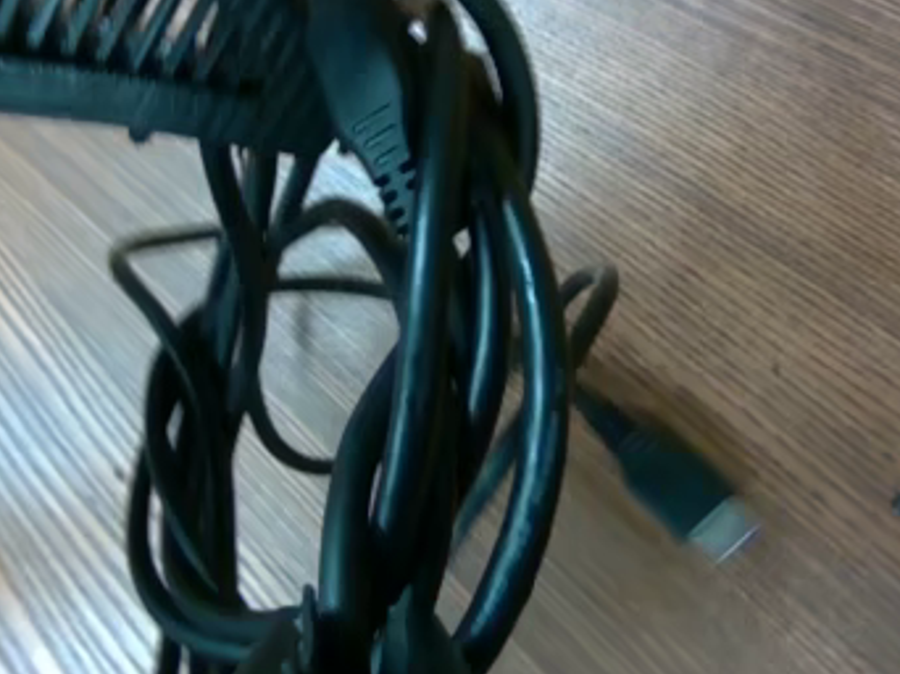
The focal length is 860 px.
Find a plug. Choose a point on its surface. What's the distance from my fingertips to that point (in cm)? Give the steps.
Where the fingertips would meet: pixel (355, 649), depth ~ 9.5 cm
Plug: pixel (672, 480), depth ~ 23.5 cm
Ahead = object depth - fingertip depth = 23.5 - 9.5 = 14.0 cm
Right of the fingertips ~ 8.7 cm
Down from the fingertips ~ 0.5 cm
Straight-line distance = sqrt(ahead**2 + right**2 + down**2) = sqrt(14.0**2 + 8.7**2 + 0.5**2) = 16.5 cm
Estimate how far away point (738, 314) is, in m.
0.240
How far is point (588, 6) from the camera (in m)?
0.273
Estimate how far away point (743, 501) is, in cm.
23.3
